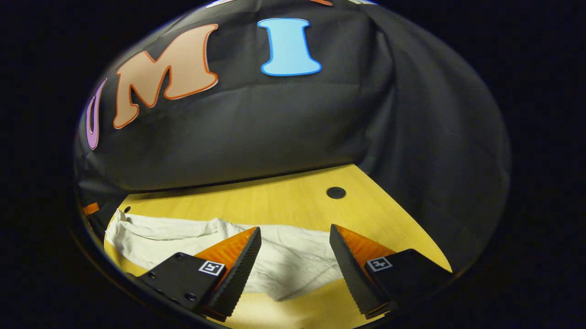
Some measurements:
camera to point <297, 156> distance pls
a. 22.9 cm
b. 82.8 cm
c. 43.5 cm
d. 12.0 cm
c

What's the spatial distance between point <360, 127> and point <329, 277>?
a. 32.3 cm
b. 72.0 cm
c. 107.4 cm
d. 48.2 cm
d

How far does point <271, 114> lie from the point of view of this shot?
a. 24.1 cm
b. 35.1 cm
b

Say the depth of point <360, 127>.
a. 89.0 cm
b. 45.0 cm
b

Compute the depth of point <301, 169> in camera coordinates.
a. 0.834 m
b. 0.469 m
b

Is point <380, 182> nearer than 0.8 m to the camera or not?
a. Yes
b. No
a

